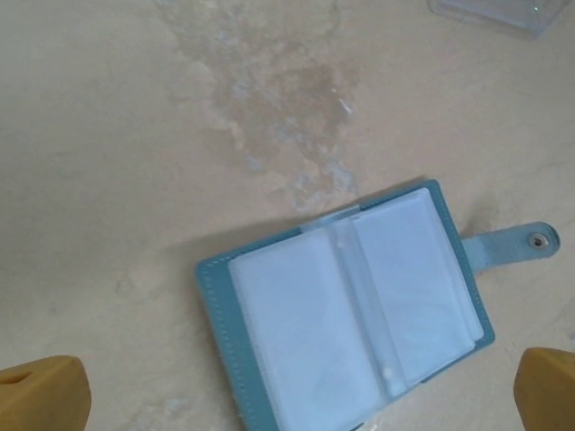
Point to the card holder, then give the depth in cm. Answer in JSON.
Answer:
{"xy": [348, 321], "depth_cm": 21.6}

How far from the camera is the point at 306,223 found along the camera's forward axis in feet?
0.73

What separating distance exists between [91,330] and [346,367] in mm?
117

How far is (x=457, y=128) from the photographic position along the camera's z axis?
0.933 ft

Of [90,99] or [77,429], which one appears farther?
[90,99]

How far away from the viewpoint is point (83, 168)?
0.621 ft

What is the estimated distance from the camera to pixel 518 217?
0.961 ft

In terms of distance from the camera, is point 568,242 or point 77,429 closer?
point 77,429

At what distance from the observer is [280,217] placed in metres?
0.22

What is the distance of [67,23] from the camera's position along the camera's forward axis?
19.7 centimetres

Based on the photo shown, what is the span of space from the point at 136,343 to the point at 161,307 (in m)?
0.02

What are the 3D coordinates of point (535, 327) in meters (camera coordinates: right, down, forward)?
(0.163, 0.073, 0.281)

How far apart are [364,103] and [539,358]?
0.20 meters

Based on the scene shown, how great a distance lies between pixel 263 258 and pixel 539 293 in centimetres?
20.5

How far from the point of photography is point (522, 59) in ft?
1.07

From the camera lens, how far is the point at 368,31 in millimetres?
268

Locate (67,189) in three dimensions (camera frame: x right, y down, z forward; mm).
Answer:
(-94, -11, 185)

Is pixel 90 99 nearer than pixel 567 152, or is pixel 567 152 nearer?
pixel 90 99
